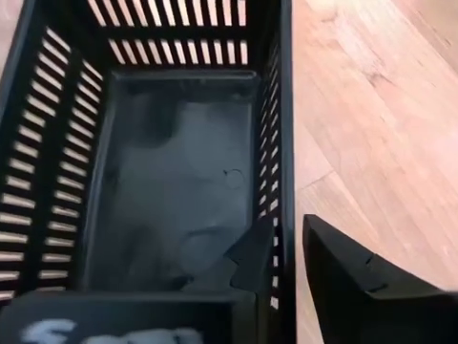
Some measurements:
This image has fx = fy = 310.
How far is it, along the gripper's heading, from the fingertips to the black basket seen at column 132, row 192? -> About 46 mm along the axis.
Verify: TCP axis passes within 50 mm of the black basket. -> No.
